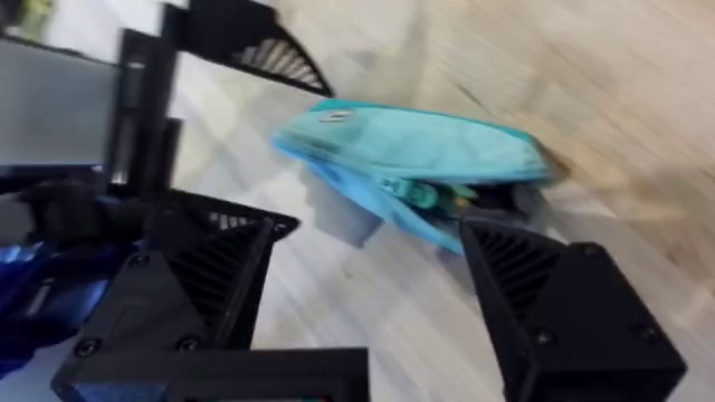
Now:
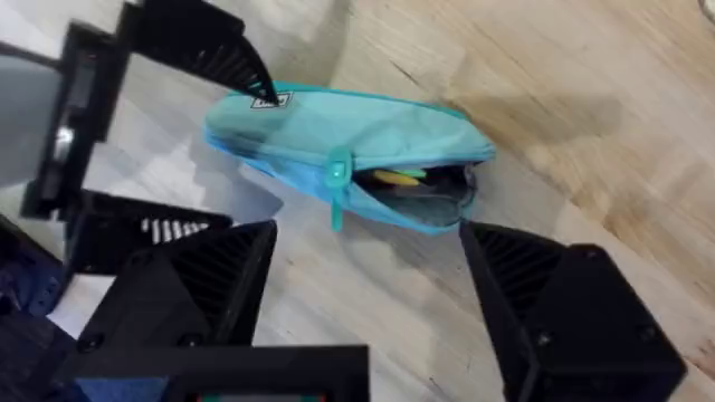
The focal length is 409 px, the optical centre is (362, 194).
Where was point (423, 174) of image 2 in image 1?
[474, 195]
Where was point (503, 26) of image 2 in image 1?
[581, 44]
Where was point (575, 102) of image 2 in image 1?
[672, 130]
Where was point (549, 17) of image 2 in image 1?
[639, 32]
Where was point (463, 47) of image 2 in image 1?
[533, 68]
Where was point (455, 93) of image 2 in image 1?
[523, 117]
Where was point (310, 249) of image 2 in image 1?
[366, 264]
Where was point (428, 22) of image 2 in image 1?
[498, 44]
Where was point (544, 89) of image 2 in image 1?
[630, 114]
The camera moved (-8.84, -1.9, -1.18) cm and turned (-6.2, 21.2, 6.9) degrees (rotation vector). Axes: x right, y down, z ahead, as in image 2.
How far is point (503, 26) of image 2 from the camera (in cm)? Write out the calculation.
Same point in image 1: (581, 44)
Lens distortion: small
With the camera's turn undone = (581, 44) rotated by (6.2, -21.2, -6.9) degrees = (398, -4)
Shift in x = 398 - 503 = -105 px
Pixels from centre = 398 - 362 = 36 px
Depth = (focal length * move right - pixels from centre * move ahead) / shift = (409 * (-8.84) - 36 * (-1.18)) / (-105) = (-3615.56 - (-42.48)) / (-105) = -3573.08 / (-105) = 34.0 cm
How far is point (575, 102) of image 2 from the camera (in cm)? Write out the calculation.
Same point in image 1: (672, 130)
Lens distortion: small
With the camera's turn undone = (672, 130) rotated by (6.2, -21.2, -6.9) degrees = (473, 75)
Shift in x = 473 - 575 = -102 px
Pixels from centre = 473 - 362 = 111 px
Depth = (focal length * move right - pixels from centre * move ahead) / shift = (409 * (-8.84) - 111 * (-1.18)) / (-102) = (-3615.56 - (-130.98)) / (-102) = -3484.58 / (-102) = 34.2 cm
